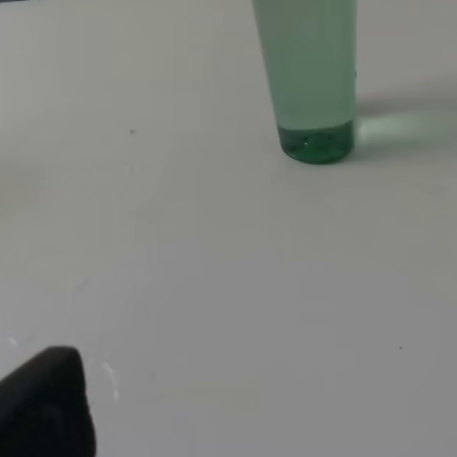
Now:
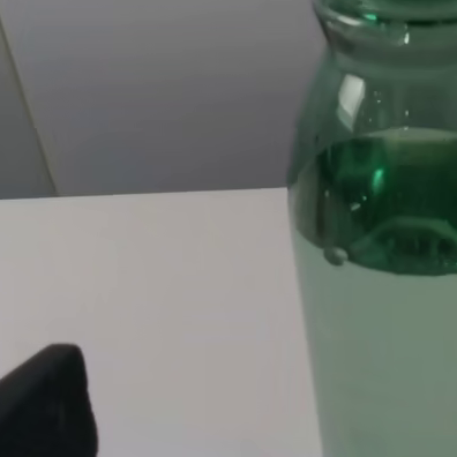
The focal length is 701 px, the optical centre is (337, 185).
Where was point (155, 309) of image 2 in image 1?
[163, 65]
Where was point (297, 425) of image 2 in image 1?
[258, 115]
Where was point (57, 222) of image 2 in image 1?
[82, 18]
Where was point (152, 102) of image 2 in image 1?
out of view
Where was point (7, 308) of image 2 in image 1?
[68, 70]
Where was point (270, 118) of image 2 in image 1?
out of view
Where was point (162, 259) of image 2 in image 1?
[160, 37]
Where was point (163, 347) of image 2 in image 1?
[173, 84]
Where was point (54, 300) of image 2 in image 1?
[97, 64]
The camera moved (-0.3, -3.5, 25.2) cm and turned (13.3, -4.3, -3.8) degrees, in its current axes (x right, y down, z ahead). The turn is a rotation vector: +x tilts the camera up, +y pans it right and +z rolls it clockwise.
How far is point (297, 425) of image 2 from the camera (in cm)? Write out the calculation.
In image 1: (258, 115)
Lens distortion: small
Corrected for the turn = (258, 115) rotated by (-13.3, 4.3, 3.8) degrees = (310, 275)
Disparity in y = 275 − 425 = -150 px
Pixels from centre = 275 − 185 = 90 px
Depth = (focal length × move down − pixels from centre × move ahead) / disparity = (701 × (-3.5) − 90 × 25.2) / (-150) = (-2453.5 − 2268) / (-150) = -4721.5 / (-150) = 31.5 cm
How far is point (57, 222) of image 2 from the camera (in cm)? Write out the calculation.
In image 1: (82, 18)
Lens distortion: small
Corrected for the turn = (82, 18) rotated by (-13.3, 4.3, 3.8) degrees = (152, 172)
Disparity in x = 152 − 57 = 95 px
Pixels from centre = 152 − 337 = -185 px
Depth = (focal length × move right − pixels from centre × move ahead) / disparity = (701 × (-0.3) − (-185) × 25.2) / 95 = (-210.3 − (-4662)) / 95 = 4451.7 / 95 = 46.9 cm
